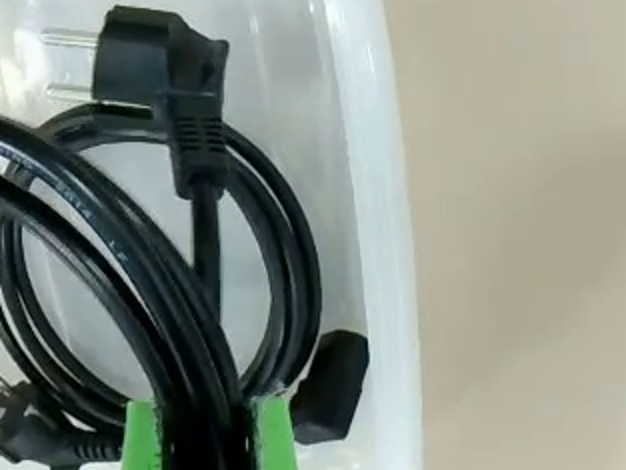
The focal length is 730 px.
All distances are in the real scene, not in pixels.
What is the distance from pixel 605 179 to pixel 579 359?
77mm

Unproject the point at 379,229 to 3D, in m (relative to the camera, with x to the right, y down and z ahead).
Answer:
(0.016, -0.001, 0.172)

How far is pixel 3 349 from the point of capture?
30.4cm

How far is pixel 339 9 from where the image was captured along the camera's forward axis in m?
0.16

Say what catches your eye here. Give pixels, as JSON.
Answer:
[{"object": "coiled cable", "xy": [185, 357]}]

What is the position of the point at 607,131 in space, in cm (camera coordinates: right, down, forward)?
(11.3, -4.0, 26.2)

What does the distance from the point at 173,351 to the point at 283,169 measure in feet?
0.50

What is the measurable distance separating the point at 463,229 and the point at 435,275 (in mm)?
22

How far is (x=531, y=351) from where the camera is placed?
29.4 cm

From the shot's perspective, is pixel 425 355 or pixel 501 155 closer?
pixel 501 155

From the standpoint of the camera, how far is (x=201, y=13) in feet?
0.86

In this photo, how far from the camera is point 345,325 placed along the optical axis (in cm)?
29.5

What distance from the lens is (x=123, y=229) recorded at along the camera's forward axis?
131 mm

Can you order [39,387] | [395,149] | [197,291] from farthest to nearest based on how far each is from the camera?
[39,387] > [395,149] > [197,291]

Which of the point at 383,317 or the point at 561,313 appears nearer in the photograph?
the point at 383,317

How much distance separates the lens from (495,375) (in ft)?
0.98

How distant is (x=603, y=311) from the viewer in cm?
28.4
